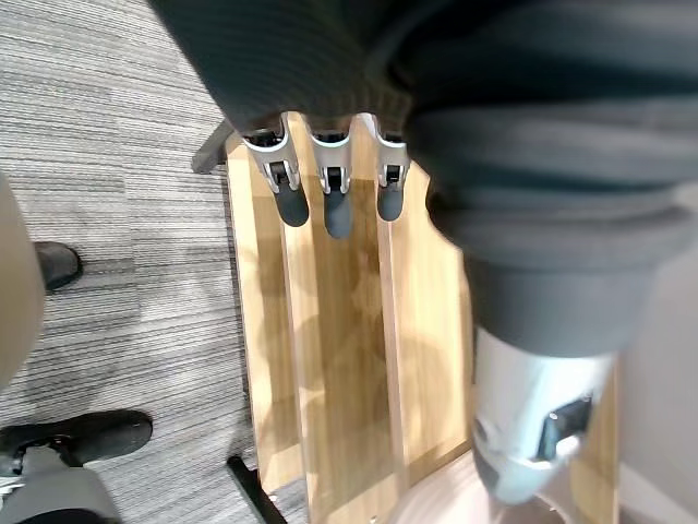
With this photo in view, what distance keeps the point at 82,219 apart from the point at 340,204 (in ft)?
1.53

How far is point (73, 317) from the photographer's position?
1.428 ft

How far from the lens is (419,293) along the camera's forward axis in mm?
201

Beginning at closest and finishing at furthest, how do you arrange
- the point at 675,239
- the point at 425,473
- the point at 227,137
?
the point at 675,239 < the point at 425,473 < the point at 227,137

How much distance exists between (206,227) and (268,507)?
42.8 cm

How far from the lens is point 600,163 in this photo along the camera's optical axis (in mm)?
31

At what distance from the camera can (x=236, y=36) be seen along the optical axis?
0.05 metres

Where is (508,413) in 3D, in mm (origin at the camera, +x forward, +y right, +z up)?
(60, 28, -26)

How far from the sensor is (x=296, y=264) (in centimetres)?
32.6

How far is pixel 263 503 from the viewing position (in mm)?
471

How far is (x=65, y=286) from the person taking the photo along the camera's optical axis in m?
0.43

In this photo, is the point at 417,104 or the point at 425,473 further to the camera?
the point at 425,473

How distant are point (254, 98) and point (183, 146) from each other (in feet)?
1.76

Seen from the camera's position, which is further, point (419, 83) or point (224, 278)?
point (224, 278)

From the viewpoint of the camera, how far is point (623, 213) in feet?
0.11

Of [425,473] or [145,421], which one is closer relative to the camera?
[425,473]

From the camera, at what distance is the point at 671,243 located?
0.03 meters

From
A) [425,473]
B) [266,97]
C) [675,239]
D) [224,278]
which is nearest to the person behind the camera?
[675,239]

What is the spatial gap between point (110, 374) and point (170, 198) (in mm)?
269

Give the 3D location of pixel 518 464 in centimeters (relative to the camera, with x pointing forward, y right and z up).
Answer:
(6.4, 3.1, -3.8)

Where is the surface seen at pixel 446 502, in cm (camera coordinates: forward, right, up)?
(19.2, 5.2, -13.6)

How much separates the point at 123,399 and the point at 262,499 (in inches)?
9.81
